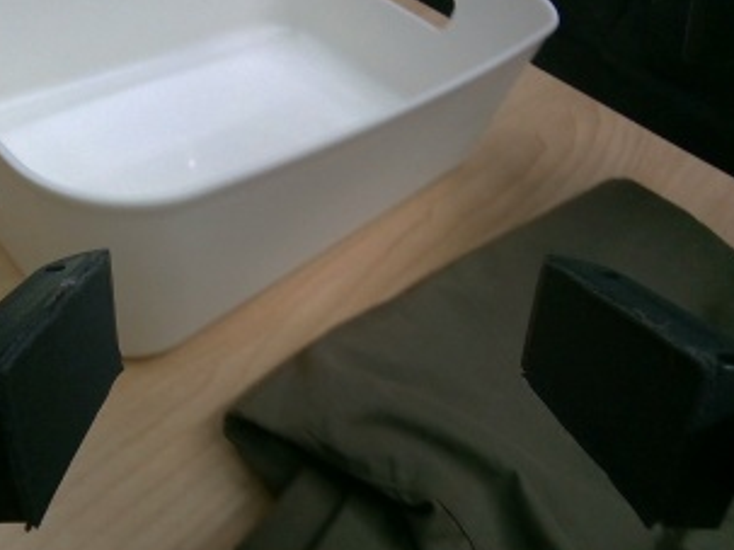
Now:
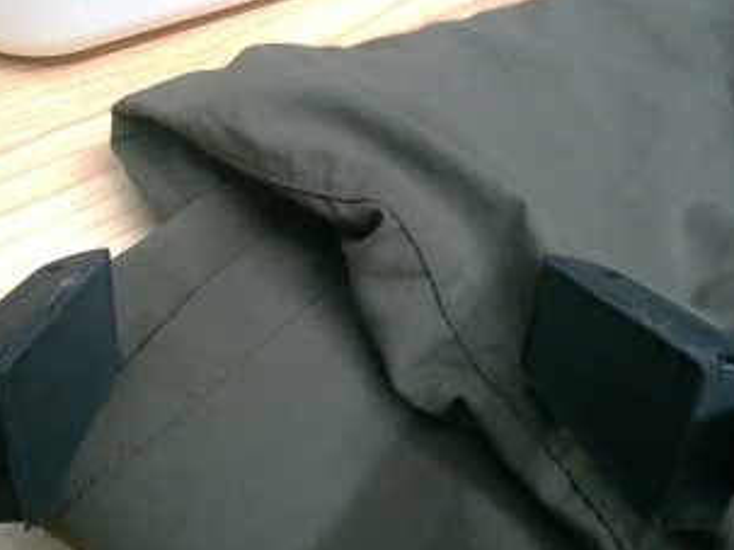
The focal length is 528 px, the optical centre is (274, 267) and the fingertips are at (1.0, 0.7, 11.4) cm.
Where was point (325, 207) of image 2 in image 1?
[393, 494]
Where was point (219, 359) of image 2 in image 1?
out of view
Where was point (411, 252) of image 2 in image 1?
[453, 524]
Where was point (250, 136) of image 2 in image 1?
[337, 448]
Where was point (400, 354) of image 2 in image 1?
out of view
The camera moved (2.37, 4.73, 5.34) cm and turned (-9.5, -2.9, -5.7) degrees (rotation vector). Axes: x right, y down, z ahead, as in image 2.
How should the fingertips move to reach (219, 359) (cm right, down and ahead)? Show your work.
Same point in image 1: out of view, so can't triangulate
Estimated depth ≈ 9.7 cm
Right of the camera = (x - centre x) * depth / focal length = (219 - 274) * 9.7 / 528 = -1.0 cm
Down from the camera = (y - centre y) * depth / focal length = (359 - 267) * 9.7 / 528 = 1.7 cm
Offset = (right, down, depth) - fingertips = (-1.0, 1.7, 9.7) - (1.0, 0.7, 11.4) = (-2.0, 1.0, -1.7) cm
Is that point where the fingertips would close? yes
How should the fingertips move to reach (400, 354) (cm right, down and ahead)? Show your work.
Same point in image 1: out of view, so can't triangulate
Estimated depth ≈ 9.6 cm
Right of the camera = (x - centre x) * depth / focal length = (400 - 274) * 9.6 / 528 = 2.3 cm
Down from the camera = (y - centre y) * depth / focal length = (354 - 267) * 9.6 / 528 = 1.6 cm
Offset = (right, down, depth) - fingertips = (2.3, 1.6, 9.6) - (1.0, 0.7, 11.4) = (1.3, 0.9, -1.8) cm
Is that point where the fingertips would close? yes
